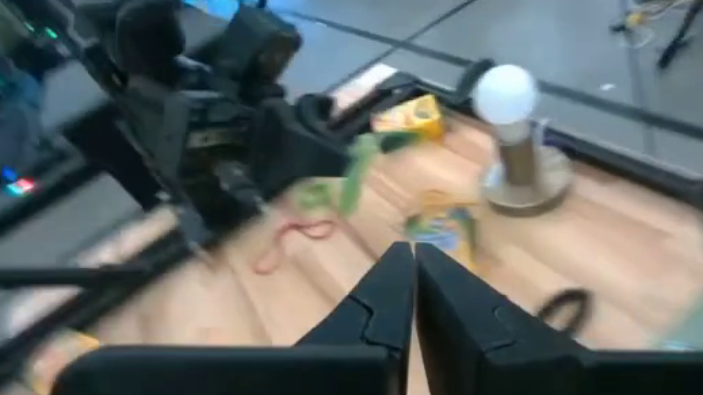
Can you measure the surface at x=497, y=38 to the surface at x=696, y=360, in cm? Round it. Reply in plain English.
Straight-line distance, the surface at x=497, y=38 to the surface at x=696, y=360: 285 centimeters.
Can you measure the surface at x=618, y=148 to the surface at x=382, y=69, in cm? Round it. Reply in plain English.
Straight-line distance, the surface at x=618, y=148 to the surface at x=382, y=69: 49 centimeters.
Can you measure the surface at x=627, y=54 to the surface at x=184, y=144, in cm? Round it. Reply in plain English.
Straight-line distance, the surface at x=627, y=54 to the surface at x=184, y=144: 228 centimeters.
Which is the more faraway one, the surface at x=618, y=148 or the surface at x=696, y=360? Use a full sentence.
As for the surface at x=618, y=148 and the surface at x=696, y=360, the farther away is the surface at x=618, y=148.
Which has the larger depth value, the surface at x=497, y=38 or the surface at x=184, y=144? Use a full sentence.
Of the surface at x=497, y=38 and the surface at x=184, y=144, the one with the larger depth is the surface at x=497, y=38.
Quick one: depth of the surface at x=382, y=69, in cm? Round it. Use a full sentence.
The distance from the camera to the surface at x=382, y=69 is 84 centimeters.
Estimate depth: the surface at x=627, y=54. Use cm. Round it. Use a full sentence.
Seen from the camera, the surface at x=627, y=54 lies at a depth of 195 centimeters.
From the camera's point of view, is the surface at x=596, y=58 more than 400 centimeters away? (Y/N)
N.
